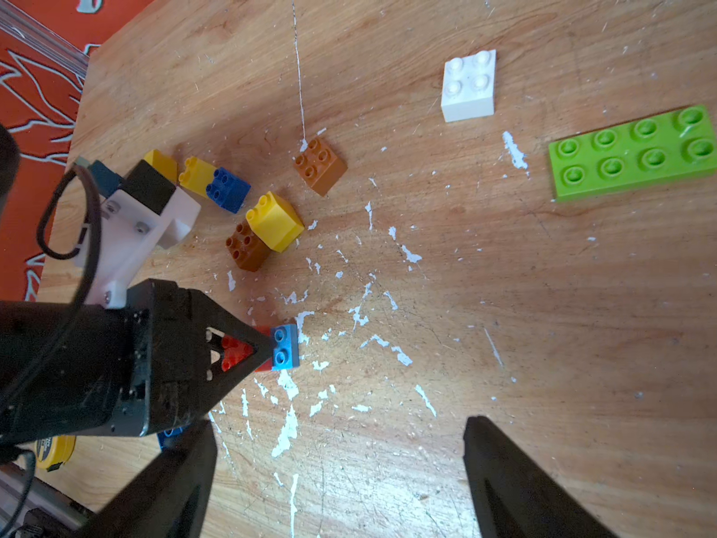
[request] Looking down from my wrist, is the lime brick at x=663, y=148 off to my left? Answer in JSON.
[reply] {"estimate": false}
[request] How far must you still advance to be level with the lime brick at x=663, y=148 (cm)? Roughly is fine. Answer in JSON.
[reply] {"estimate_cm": 10}
